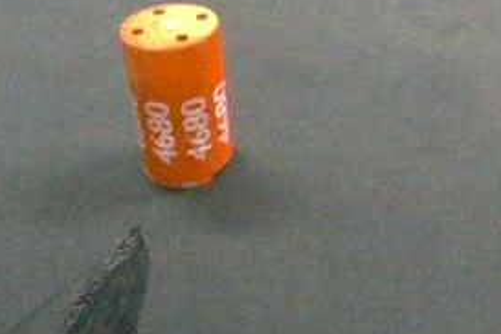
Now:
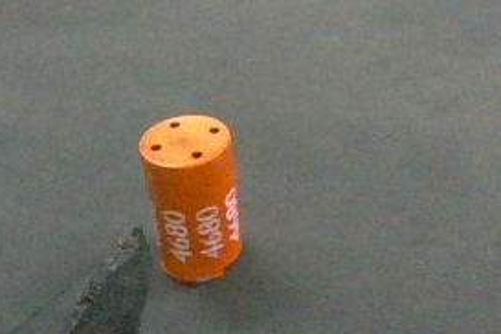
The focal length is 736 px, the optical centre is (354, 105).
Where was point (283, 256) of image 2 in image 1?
[278, 163]
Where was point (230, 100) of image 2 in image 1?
[223, 23]
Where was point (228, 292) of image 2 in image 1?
[217, 197]
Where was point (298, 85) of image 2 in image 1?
[295, 10]
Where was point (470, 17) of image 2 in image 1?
out of view
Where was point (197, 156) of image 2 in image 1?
[182, 39]
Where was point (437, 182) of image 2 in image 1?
[444, 97]
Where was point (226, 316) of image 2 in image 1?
[215, 219]
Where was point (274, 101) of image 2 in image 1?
[269, 24]
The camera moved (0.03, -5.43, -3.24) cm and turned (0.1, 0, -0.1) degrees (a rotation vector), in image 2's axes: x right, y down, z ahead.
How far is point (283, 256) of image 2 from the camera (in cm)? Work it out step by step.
Same point in image 1: (278, 163)
Lens distortion: small
Without the rotation = (278, 163) rotated by (-0.1, 0, 0.1) degrees = (278, 164)
Disparity in y = 164 - 256 = -92 px
Pixels from centre = 164 - 105 = 59 px
Depth = (focal length * move down - pixels from centre * move ahead) / disparity = (736 * (-5.43) - 59 * (-3.24)) / (-92) = (-3996.48 - (-191.16)) / (-92) = -3805.32 / (-92) = 41.4 cm
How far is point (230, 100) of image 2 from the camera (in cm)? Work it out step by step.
Same point in image 1: (223, 23)
Lens distortion: small
Without the rotation = (223, 23) rotated by (-0.1, 0, 0.1) degrees = (223, 24)
Disparity in y = 24 - 100 = -76 px
Pixels from centre = 24 - 105 = -81 px
Depth = (focal length * move down - pixels from centre * move ahead) / disparity = (736 * (-5.43) - (-81) * (-3.24)) / (-76) = (-3996.48 - 262.44) / (-76) = -4258.92 / (-76) = 56.0 cm
